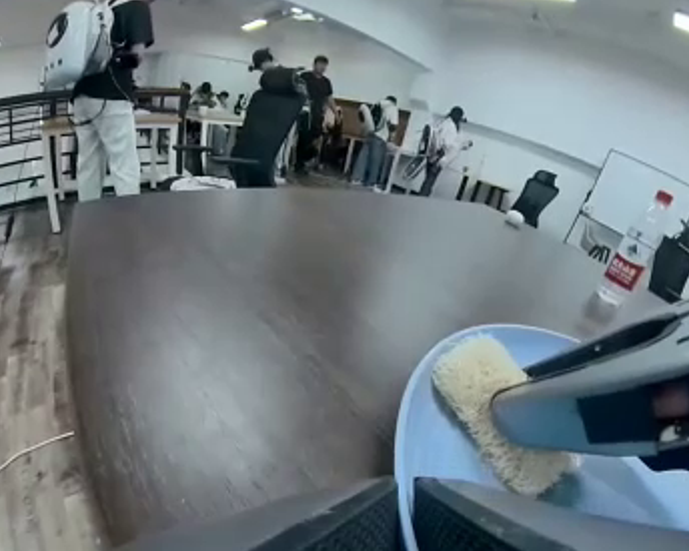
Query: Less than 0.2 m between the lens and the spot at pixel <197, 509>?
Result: yes
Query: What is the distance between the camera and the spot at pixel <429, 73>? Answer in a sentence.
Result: I'd estimate 4.55 m.
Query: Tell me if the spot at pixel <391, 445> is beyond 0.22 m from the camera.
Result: no
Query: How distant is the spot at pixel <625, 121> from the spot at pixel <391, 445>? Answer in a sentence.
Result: The distance is about 4.50 m.
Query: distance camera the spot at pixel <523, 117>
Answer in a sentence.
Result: The spot at pixel <523, 117> sits about 3.53 m away.
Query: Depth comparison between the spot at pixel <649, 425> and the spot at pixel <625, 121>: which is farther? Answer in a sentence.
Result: The spot at pixel <625, 121>, it's more distant.
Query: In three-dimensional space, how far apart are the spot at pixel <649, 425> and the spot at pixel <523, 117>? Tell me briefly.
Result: Roughly 4.71 m in a straight line.
